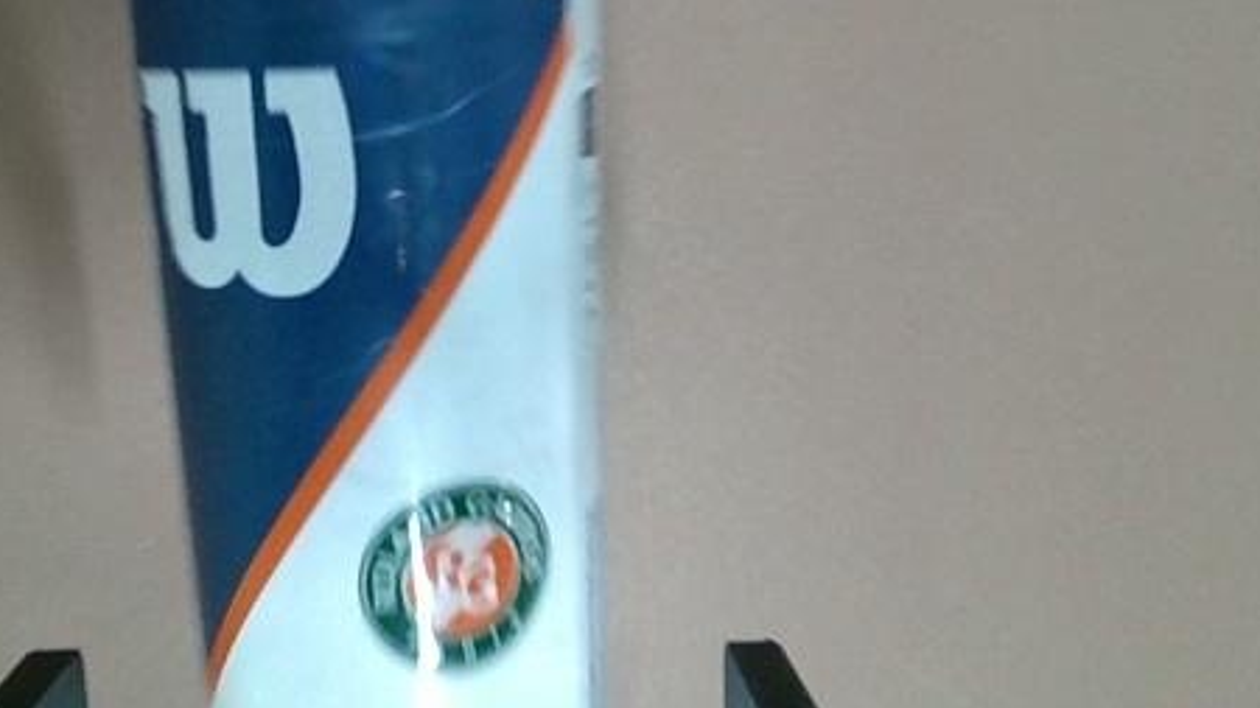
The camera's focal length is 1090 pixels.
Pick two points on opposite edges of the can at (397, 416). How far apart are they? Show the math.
Physical size ≈ 6.2 cm
Edge pixels: (178, 421), (598, 413)
Size in the image = sqrt((598 - 178)^2 + (421 - 413)^2) = 420 px
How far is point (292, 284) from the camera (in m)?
0.141
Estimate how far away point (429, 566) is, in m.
0.148
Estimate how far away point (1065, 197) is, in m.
0.237
